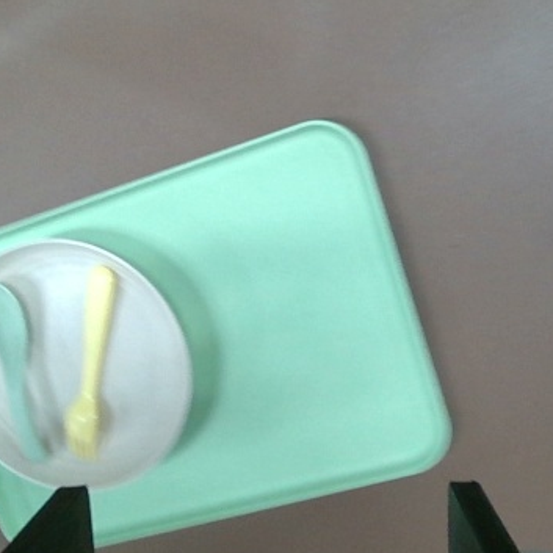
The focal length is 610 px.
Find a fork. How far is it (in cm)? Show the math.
Position in the image: (93, 361)
Edge pixels: (79, 457), (101, 265)
Size in the image = √((101 - 79)² + (457 - 265)²) = 193 px
Real size ≈ 15.6 cm
Depth = focal length × real size / size in the image = 610 × 15.6 / 193 = 49.3 cm
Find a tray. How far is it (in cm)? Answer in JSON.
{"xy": [309, 318], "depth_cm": 44.6}
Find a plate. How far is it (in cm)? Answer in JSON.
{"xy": [143, 365], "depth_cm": 46.5}
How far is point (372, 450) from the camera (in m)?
0.456
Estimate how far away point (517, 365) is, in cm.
43.4
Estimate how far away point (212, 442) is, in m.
0.473
